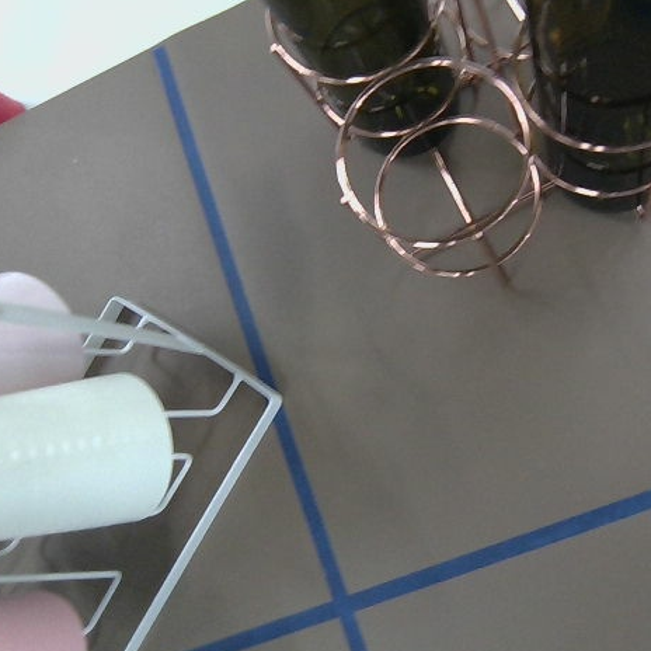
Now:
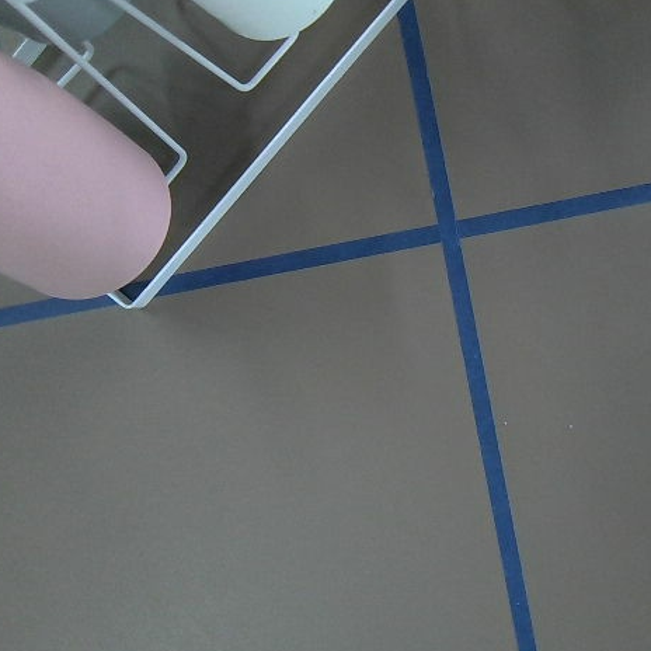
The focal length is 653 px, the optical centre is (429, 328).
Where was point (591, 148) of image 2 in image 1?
[455, 510]
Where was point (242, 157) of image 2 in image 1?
[166, 563]
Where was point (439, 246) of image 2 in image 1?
[338, 620]
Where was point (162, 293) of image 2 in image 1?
out of view
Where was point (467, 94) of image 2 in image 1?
[340, 479]
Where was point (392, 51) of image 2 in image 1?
[273, 452]
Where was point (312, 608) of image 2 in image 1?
out of view
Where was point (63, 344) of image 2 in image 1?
out of view
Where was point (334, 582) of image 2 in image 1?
out of view
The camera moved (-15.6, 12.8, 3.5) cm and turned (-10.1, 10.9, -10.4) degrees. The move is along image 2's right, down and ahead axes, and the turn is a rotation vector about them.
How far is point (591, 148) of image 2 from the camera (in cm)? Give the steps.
Match in image 1: (455, 510)
Lens distortion: small
Without the rotation = (455, 510) rotated by (10.1, -10.9, 10.4) degrees = (309, 383)
Shift in x = 309 - 591 = -282 px
Pixels from centre = 309 - 429 = -120 px
Depth = (focal length * move right - pixels from centre * move ahead) / shift = (653 * (-15.6) - (-120) * 3.5) / (-282) = (-10186.8 - (-420)) / (-282) = -9766.8 / (-282) = 34.6 cm
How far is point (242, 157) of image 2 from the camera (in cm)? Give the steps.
Match in image 1: (166, 563)
Lens distortion: small
Without the rotation = (166, 563) rotated by (10.1, -10.9, 10.4) degrees = (-8, 392)
Shift in x = -8 - 242 = -250 px
Pixels from centre = -8 - 429 = -437 px
Depth = (focal length * move right - pixels from centre * move ahead) / shift = (653 * (-15.6) - (-437) * 3.5) / (-250) = (-10186.8 - (-1529.5)) / (-250) = -8657.3 / (-250) = 34.6 cm
